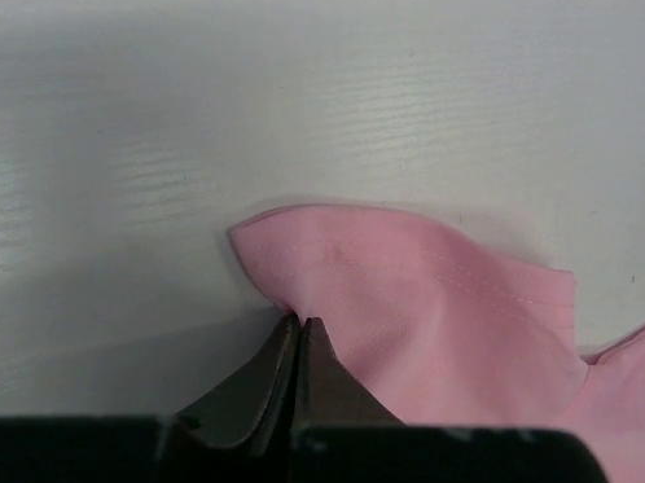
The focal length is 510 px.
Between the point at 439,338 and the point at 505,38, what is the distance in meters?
0.100

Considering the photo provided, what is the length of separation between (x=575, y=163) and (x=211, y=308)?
0.469ft

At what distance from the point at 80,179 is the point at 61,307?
0.030 metres

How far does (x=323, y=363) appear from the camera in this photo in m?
0.103

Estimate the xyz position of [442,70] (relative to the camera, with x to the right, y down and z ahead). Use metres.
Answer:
(0.036, -0.052, 0.157)

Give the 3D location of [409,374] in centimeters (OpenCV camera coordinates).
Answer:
(2.8, 4.3, 16.2)

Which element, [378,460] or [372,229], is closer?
[378,460]

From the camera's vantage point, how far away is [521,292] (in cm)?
17.6

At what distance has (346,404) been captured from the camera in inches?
3.22

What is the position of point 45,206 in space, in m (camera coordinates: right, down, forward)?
(-0.062, -0.008, 0.114)

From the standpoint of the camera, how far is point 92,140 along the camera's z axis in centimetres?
11.7

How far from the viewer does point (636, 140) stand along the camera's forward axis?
0.668 feet

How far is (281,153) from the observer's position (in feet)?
0.451

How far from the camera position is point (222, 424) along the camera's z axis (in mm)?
72

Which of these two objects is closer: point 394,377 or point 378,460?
point 378,460

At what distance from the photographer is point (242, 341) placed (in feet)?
0.456

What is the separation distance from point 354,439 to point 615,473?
25.0 centimetres

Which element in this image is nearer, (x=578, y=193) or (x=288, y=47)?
(x=288, y=47)

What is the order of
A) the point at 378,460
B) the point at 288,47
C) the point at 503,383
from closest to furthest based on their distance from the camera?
the point at 378,460
the point at 288,47
the point at 503,383

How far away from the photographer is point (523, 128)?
17.5 centimetres

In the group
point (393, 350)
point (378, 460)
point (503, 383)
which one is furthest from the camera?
point (503, 383)
